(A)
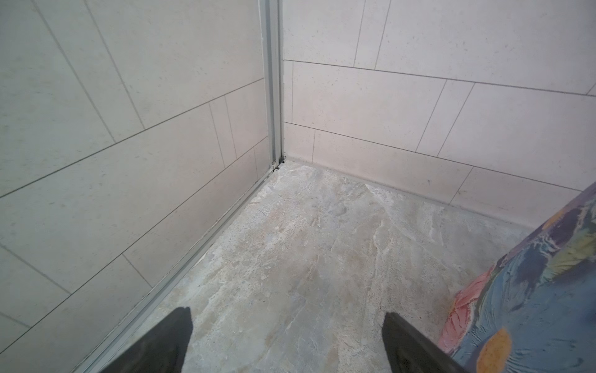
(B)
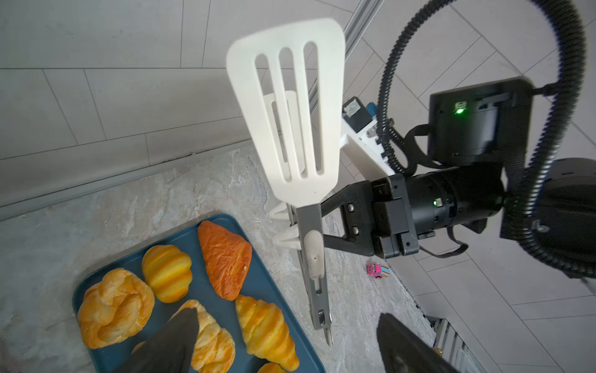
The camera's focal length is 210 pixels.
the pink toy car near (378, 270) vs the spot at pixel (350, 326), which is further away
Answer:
pink toy car near (378, 270)
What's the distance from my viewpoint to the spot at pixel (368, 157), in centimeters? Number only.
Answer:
20.8
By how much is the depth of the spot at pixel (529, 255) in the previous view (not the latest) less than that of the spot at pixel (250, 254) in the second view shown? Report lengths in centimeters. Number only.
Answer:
25.5
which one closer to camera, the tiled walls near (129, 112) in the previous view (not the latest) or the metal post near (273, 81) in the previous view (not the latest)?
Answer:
tiled walls
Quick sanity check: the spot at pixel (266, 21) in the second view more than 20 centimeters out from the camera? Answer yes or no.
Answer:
yes
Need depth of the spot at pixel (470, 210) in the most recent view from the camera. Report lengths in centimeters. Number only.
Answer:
19.5
